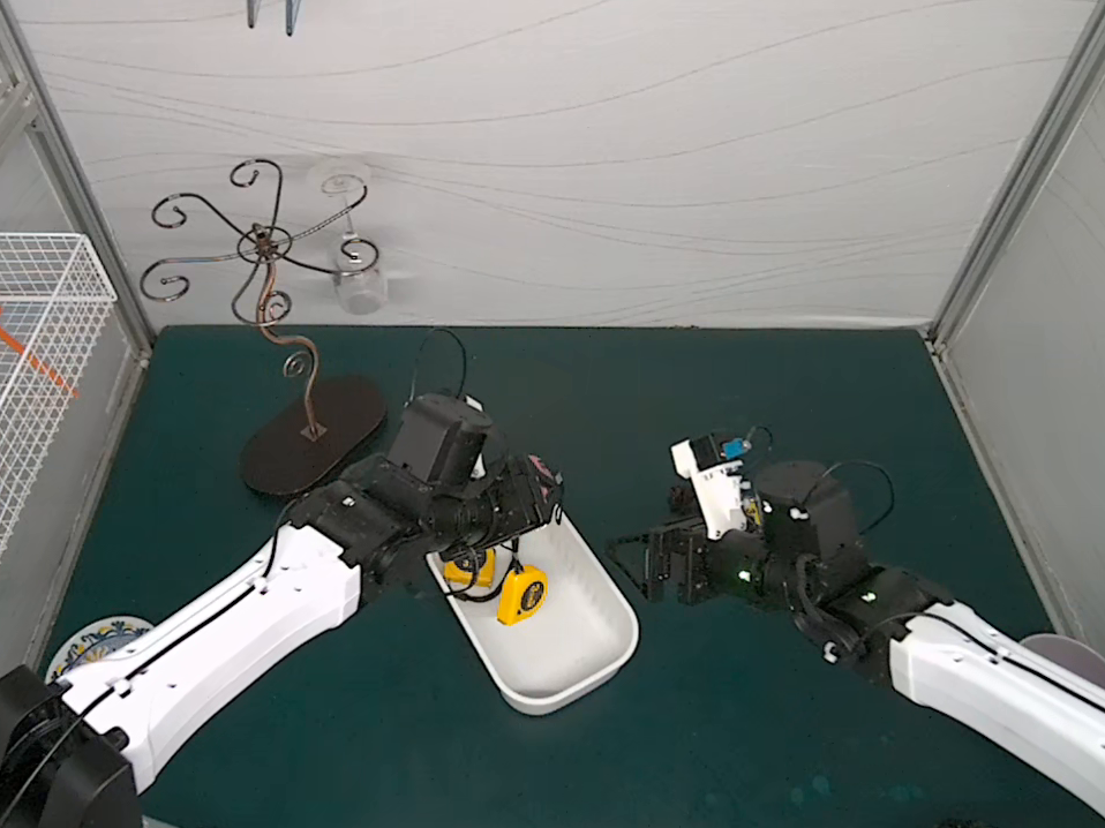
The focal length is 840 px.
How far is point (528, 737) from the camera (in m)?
0.865
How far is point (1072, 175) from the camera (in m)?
1.016
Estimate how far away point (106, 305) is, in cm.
80.4
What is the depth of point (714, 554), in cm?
73.0
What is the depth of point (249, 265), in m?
0.858
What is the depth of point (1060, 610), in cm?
101.3
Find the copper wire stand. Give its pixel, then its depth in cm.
(344, 414), 108.8 cm
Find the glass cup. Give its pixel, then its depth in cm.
(360, 285), 102.7 cm
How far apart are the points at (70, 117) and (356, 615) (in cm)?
75.8
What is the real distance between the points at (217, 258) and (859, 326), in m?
0.921
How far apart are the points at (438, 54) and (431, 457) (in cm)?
55.0
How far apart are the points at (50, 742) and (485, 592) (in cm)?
54.2
